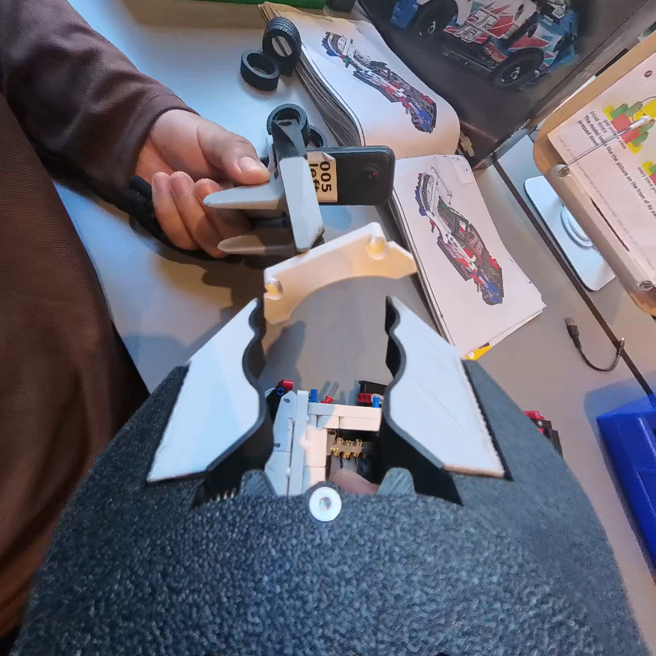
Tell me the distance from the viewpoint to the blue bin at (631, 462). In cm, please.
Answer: 32.9
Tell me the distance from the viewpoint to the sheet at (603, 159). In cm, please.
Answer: 36.8
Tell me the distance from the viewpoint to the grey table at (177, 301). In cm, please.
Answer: 22.0
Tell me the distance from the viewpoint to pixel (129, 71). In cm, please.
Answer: 18.8
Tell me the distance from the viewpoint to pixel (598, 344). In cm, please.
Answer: 42.4
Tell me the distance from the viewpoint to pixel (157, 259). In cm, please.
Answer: 22.4
